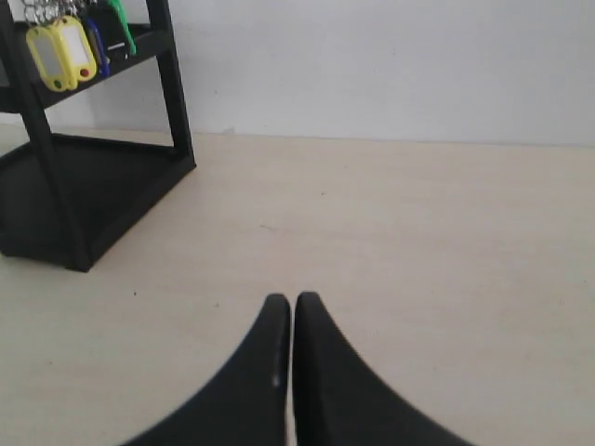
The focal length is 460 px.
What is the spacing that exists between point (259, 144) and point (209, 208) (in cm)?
18.0

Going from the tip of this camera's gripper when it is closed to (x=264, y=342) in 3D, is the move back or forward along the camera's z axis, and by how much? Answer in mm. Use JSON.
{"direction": "back", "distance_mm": 31}

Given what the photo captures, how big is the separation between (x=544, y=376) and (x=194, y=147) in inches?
20.32

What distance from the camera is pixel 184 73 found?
26.20 inches

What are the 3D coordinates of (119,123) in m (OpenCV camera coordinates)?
(-0.281, -0.129, 0.733)

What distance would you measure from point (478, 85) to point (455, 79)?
1.21 inches

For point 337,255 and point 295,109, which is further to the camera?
point 295,109

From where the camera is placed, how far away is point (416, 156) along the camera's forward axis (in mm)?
621

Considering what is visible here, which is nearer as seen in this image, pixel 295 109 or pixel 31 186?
pixel 31 186

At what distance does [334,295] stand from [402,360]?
83mm

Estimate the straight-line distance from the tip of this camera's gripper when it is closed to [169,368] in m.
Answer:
0.254

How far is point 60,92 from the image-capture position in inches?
14.67

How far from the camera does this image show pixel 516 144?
0.641m

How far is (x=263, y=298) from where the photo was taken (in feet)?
1.306

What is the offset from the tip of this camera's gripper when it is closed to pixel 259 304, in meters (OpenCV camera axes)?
(-0.031, 0.054, 0.271)

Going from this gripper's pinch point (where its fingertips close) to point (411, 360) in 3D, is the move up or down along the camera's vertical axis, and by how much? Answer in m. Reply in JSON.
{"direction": "down", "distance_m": 0.083}

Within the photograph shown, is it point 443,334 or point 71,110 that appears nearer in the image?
point 443,334

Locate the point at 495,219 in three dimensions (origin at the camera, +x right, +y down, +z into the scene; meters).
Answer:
(0.211, 0.017, 0.489)

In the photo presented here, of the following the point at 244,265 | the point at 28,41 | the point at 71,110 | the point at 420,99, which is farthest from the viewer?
the point at 71,110

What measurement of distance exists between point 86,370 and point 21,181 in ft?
1.087

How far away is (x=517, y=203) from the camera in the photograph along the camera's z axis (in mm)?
514

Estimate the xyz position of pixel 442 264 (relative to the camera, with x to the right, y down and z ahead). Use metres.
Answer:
(0.137, 0.056, 0.429)

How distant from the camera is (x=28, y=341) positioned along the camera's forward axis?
36.5cm

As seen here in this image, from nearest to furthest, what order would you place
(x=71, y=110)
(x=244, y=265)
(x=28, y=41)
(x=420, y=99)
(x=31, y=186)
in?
(x=28, y=41), (x=244, y=265), (x=31, y=186), (x=420, y=99), (x=71, y=110)

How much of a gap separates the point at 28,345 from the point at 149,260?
12.2cm

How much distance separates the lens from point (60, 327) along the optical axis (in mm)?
376

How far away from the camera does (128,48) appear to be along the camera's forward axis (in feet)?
1.272
